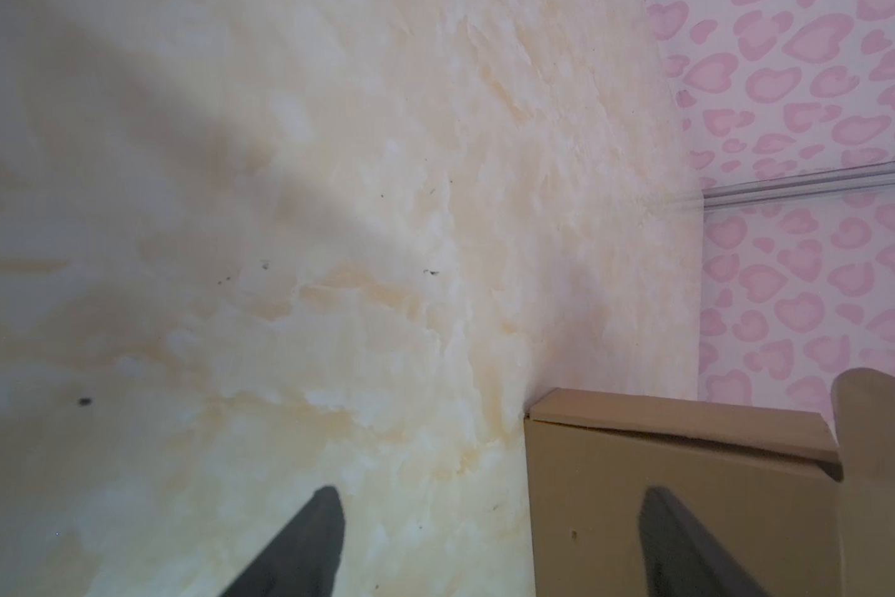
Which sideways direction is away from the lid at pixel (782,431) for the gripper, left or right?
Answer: left
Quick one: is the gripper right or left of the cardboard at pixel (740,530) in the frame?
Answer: left
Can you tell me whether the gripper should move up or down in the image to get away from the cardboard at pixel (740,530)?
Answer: up
